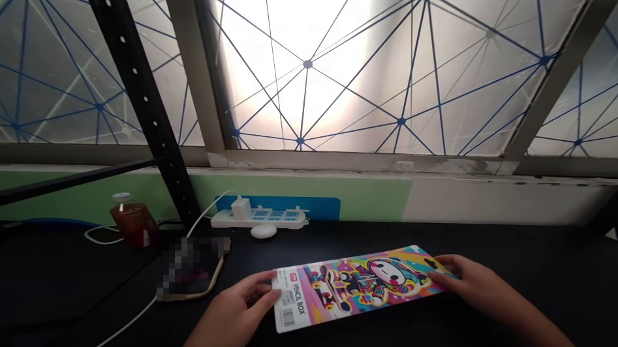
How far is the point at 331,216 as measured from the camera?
57.9cm

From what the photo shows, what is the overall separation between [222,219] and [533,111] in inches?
33.25

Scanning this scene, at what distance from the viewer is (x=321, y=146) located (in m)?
0.578

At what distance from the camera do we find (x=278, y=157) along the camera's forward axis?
0.597 metres

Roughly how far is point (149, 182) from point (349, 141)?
1.888 ft

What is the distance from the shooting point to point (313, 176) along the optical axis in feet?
1.736

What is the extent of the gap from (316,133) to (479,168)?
48.3 cm

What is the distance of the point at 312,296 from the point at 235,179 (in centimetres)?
39.3

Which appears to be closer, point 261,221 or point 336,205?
point 261,221

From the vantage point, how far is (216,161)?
1.951 ft

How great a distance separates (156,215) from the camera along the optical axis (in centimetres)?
59.7

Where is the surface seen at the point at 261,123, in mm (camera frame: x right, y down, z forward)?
(-120, -165, 562)

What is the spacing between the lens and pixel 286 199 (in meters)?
0.569

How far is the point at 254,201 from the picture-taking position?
1.908ft

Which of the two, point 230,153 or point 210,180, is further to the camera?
point 230,153

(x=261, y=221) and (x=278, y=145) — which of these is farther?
(x=278, y=145)

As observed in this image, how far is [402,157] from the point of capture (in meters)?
0.575

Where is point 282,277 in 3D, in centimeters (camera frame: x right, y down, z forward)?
(-4.1, 21.8, 30.4)

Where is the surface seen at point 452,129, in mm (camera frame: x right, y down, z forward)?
(382, -152, 542)

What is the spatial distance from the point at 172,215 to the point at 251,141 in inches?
14.05

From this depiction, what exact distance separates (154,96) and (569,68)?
2.888 ft
